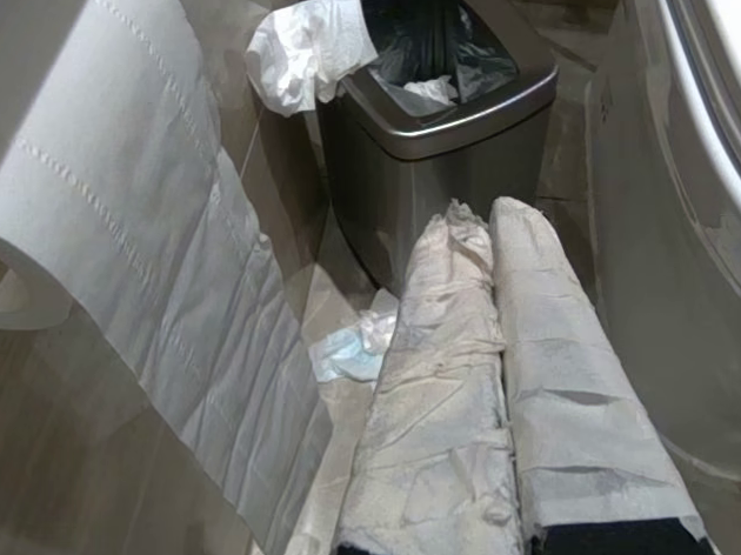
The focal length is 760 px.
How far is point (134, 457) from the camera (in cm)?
45.6
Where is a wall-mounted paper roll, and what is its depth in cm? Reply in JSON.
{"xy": [35, 132], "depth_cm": 16.7}
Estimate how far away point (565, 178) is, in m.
0.985
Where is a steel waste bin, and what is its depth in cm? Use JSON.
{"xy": [435, 132], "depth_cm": 60.7}
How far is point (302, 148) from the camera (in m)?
0.764
